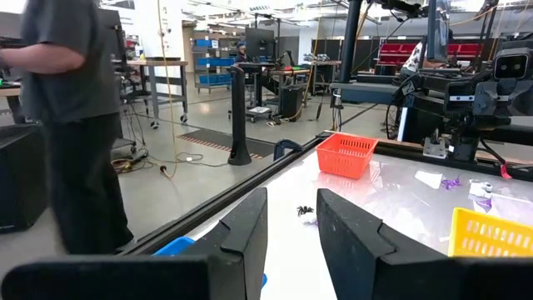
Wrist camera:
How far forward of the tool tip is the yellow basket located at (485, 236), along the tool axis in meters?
approximately 0.202 meters
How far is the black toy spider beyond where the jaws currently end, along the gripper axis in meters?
approximately 0.291 meters
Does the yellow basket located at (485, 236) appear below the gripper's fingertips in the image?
yes
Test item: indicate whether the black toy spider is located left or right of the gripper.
right
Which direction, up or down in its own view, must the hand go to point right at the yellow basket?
down
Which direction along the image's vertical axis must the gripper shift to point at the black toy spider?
down
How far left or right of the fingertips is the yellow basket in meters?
0.279 meters right
